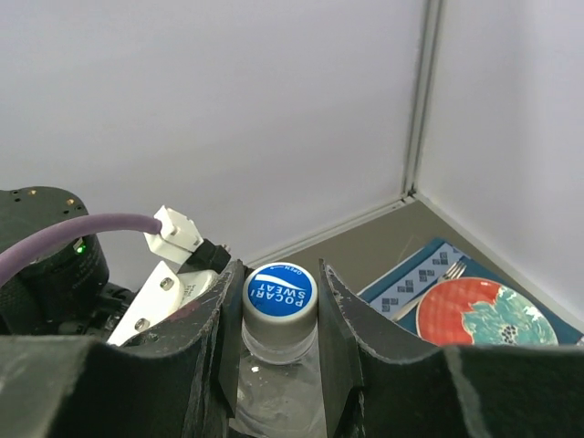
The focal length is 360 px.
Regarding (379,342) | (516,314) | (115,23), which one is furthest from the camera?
(516,314)

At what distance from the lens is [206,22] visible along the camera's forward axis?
52.6 cm

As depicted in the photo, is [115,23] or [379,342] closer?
[379,342]

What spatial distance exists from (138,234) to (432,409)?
738mm

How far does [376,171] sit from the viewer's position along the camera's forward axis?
0.867 meters

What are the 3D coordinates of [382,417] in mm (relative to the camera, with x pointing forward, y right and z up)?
(30, 8, -17)

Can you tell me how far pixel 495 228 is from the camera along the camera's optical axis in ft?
2.424

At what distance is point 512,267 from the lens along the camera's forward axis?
0.718 meters

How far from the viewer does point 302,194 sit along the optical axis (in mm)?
814

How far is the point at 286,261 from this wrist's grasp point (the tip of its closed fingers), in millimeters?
639

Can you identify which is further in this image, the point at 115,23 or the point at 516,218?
the point at 516,218

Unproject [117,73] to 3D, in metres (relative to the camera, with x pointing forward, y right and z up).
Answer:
(0.516, -0.255, 0.217)

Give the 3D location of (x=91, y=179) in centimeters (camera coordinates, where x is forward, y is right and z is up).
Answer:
(59.3, -33.4, 7.1)

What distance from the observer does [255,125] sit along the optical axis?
66.1 centimetres

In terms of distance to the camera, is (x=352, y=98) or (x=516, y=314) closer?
(x=516, y=314)

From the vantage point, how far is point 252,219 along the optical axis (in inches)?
31.24

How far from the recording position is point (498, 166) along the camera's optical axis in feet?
2.225

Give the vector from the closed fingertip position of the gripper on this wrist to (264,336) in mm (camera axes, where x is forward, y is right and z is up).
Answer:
(-72, -2, -4)

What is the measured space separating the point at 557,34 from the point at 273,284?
2.051 ft

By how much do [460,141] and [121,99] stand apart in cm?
64.3

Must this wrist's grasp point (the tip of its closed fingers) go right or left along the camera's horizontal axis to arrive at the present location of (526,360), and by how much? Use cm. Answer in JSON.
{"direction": "right", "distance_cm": 2.6}

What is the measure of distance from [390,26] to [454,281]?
0.491m

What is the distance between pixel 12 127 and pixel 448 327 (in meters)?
0.752

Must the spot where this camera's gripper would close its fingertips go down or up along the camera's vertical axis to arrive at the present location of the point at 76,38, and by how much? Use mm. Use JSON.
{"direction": "up", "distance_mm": 265}

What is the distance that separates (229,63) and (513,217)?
598mm

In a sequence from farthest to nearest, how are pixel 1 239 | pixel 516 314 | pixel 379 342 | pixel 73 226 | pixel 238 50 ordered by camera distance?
pixel 516 314 > pixel 238 50 > pixel 1 239 > pixel 73 226 > pixel 379 342

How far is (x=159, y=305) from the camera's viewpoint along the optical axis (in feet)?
0.477
